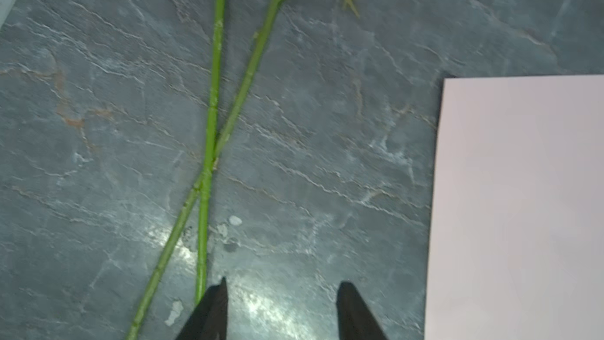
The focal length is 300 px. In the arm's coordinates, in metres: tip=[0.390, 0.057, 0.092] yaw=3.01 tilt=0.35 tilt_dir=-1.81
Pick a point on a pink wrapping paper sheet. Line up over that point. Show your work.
Pink wrapping paper sheet: pixel (556, 318)
Spot straight below the gripper: (266, 209)
Error right in the picture ≈ 0.186 m
Error up in the picture ≈ -0.070 m
Picture right, in the arm's axes = (cos(yaw), sin(yaw)) = (cos(3.01), sin(3.01)) = (-0.991, 0.131)
Picture up, in the arm's axes = (-sin(yaw), cos(yaw)) = (-0.131, -0.991)
Move = error right * picture right + error up * picture up = 0.186 * (-0.991, 0.131) + (-0.070) * (-0.131, -0.991) = (-0.175, 0.094) m
Target = tip + move = (0.390, 0.057) + (-0.175, 0.094) = (0.215, 0.151) m
Length of the move = sqrt((-0.175)^2 + 0.094^2) = 0.199 m
Lined up before the move (within 0.02 m)? 0.199 >= 0.02, so no
